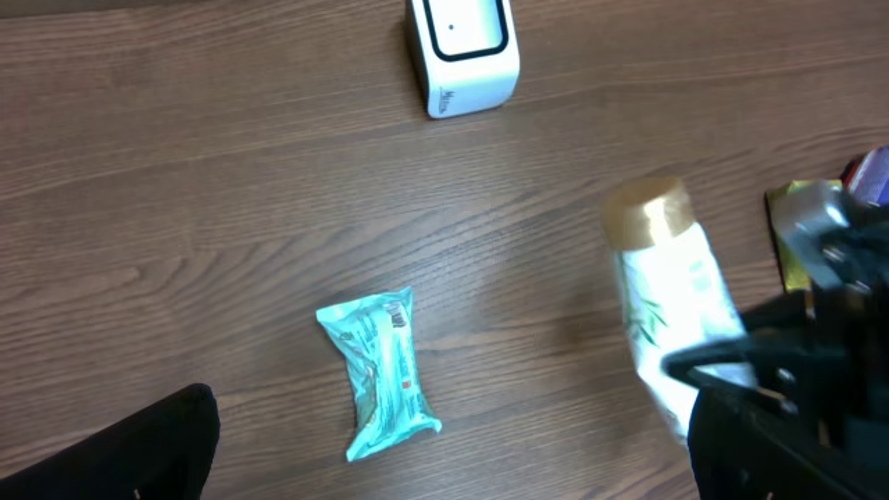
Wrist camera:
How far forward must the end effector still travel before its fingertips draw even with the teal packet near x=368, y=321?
Roughly 0.243 m
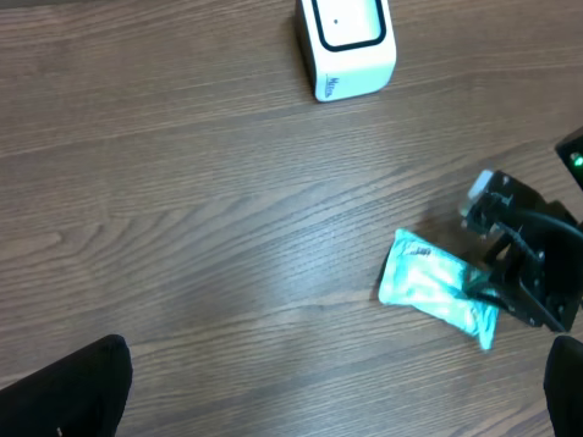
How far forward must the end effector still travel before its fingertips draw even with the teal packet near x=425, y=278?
Roughly 0.281 m
